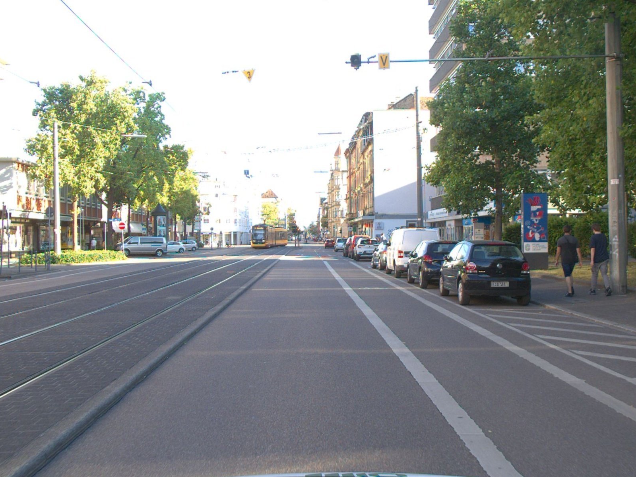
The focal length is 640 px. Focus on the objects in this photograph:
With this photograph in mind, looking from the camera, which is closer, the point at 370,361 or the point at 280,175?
the point at 370,361

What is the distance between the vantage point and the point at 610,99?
16234mm

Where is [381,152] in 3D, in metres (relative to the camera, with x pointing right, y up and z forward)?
(7.48, 9.59, 75.46)

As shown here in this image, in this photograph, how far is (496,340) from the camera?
10.1 m

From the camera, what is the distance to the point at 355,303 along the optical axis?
51.1 ft

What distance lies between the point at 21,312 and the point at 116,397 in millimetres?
9317

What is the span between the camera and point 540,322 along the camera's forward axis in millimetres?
12058

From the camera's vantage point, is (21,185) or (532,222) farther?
(21,185)

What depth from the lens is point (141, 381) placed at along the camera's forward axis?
7.03 metres

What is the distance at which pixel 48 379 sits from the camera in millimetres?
7424

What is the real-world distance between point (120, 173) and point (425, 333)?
58412 millimetres

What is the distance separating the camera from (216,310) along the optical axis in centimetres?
1372

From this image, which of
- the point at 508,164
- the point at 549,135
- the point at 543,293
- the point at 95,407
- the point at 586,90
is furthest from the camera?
the point at 508,164

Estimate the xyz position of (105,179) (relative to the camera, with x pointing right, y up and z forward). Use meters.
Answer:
(-20.05, 5.31, 60.86)

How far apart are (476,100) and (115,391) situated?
26680 mm

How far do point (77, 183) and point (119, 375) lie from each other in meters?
51.8

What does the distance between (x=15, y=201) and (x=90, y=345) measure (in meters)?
48.7

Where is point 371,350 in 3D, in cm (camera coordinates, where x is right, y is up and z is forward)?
(76, -153, 923)

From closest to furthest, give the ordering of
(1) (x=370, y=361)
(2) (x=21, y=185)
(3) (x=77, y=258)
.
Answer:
(1) (x=370, y=361)
(3) (x=77, y=258)
(2) (x=21, y=185)

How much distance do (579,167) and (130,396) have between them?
19.0 meters

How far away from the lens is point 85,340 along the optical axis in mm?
10155

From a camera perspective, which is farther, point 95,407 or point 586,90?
point 586,90

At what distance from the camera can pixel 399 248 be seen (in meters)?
25.5
